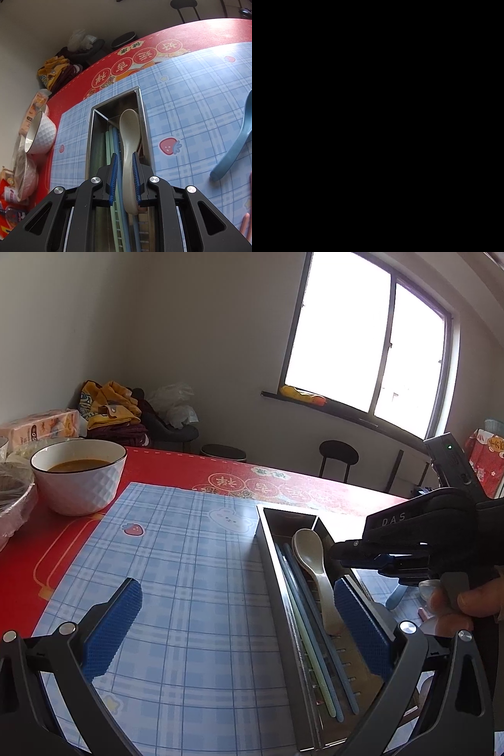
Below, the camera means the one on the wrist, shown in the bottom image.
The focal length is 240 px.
**Question:** I want to know how far the cream spoon at (310, 551) is from the camera.
**Answer:** approx. 0.28 m

**Question:** What is the distance between the camera and the checked mat at (176, 562)?
**Answer:** approx. 0.24 m

**Question:** Distance between the cream spoon at (310, 551) and the checked mat at (176, 562) please
**Answer:** approx. 0.16 m

**Question:** the depth at the surface at (113, 417)?
**Answer:** approx. 0.63 m

